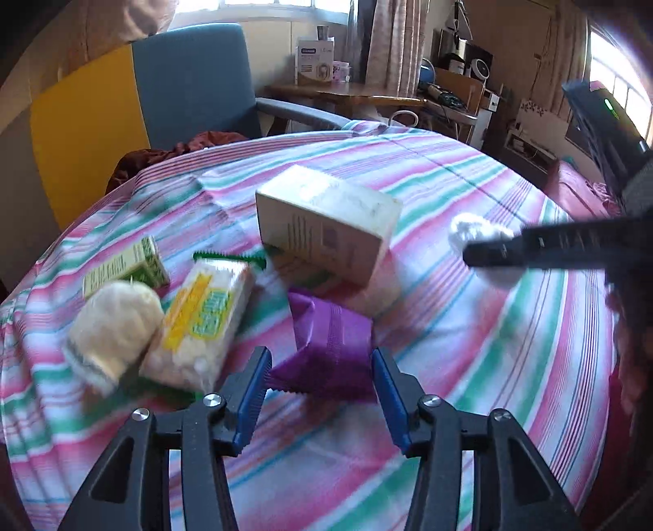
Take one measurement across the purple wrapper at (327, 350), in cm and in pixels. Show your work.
Real size ~ 4.6 cm
Opposite edges: (320, 396), (335, 304)
Size in pixels = sqrt((335 - 320)**2 + (396 - 304)**2) = 93 px
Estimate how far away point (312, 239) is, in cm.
17.3
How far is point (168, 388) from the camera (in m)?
0.121
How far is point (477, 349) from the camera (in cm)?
14.6
